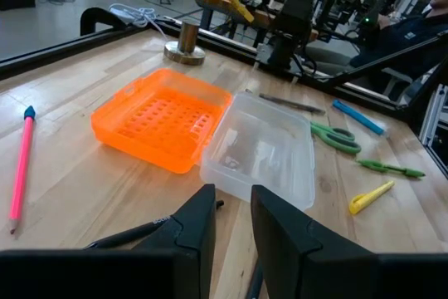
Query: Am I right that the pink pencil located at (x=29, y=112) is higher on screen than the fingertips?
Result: Yes.
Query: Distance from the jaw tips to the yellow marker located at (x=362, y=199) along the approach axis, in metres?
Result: About 0.221 metres.
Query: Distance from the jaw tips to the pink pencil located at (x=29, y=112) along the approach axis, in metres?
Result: About 0.217 metres.
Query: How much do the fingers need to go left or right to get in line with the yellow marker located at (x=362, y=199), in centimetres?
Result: Right 19.2 centimetres.
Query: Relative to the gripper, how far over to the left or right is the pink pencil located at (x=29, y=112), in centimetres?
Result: Left 23.0 centimetres.
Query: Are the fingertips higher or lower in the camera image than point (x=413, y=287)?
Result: Higher.
